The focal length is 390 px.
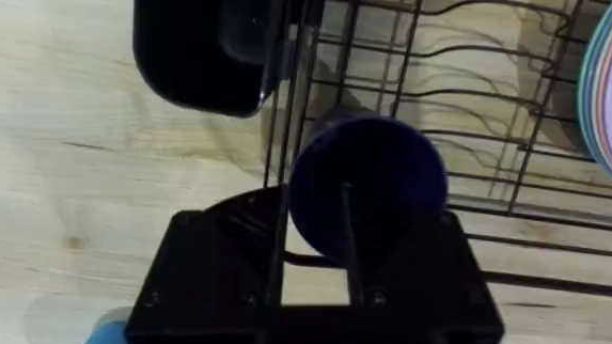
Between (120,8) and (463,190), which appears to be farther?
(463,190)

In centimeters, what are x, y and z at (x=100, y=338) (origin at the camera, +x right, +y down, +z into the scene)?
(-17.0, 13.8, 32.9)

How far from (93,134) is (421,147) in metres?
0.239

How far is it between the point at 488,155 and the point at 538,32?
0.097 meters

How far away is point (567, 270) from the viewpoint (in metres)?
0.352

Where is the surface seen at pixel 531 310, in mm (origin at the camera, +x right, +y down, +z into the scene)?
(210, 129, 366)

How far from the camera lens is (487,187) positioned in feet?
1.055

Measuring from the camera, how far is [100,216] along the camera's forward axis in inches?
12.49

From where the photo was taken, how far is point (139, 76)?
0.282 metres

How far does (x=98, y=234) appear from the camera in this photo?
323 mm

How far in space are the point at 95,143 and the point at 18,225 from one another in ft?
0.323

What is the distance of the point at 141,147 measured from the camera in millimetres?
300

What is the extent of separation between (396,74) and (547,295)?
0.254 metres

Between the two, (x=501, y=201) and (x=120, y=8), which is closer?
(x=120, y=8)

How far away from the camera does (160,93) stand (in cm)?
15.8

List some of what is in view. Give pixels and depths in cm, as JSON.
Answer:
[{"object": "rack", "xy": [455, 113], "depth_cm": 29.9}]

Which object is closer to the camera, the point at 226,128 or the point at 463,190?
the point at 226,128

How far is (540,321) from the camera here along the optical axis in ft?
1.215
